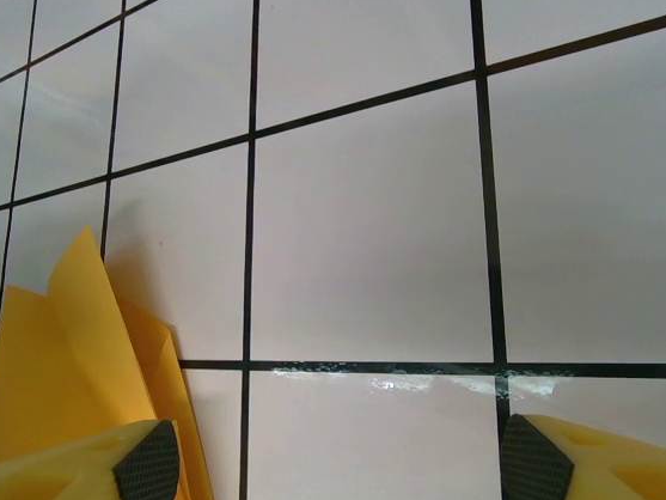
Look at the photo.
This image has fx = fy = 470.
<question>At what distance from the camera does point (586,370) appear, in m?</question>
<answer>~0.133 m</answer>
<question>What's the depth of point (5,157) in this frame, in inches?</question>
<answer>~12.7 in</answer>
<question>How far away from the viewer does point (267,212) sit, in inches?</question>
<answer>~7.9 in</answer>
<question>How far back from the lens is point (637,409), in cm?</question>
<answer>~12.6 cm</answer>
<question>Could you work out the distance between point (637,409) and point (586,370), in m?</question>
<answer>~0.015 m</answer>
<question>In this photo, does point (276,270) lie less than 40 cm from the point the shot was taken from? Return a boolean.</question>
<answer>true</answer>
